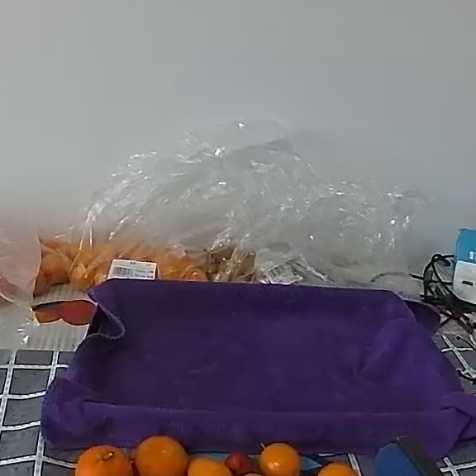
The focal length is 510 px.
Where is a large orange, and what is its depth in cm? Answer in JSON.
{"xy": [161, 461], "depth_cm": 35.5}
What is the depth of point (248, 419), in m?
0.381
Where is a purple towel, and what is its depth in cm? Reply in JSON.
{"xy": [225, 368], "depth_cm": 47.8}
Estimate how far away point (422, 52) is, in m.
0.578
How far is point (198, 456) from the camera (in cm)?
38.5
